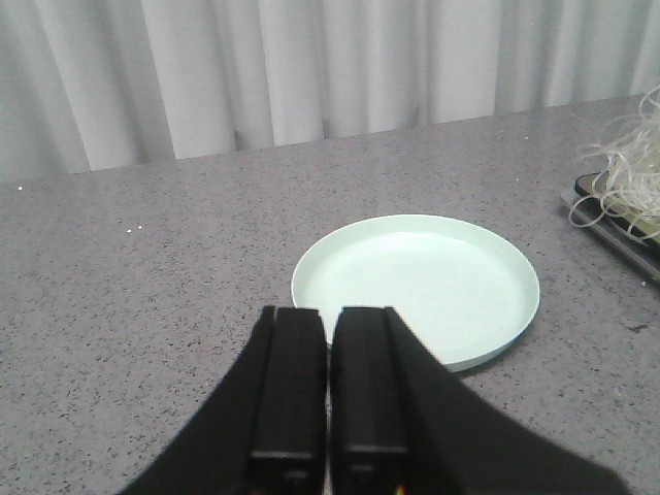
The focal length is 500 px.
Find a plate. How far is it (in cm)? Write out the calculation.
Location: (461, 286)
Edges: (299, 261), (535, 312)
Apparent size = √((535 − 299)² + (312 − 261)²) = 241 px
Physical size ≈ 18.4 cm
Distance from the camera = focal length × physical size ÷ apparent size = 500 × 18.4 ÷ 241 = 38.2 cm
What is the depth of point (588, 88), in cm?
76.9
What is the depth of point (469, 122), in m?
0.726
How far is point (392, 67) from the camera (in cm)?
69.7
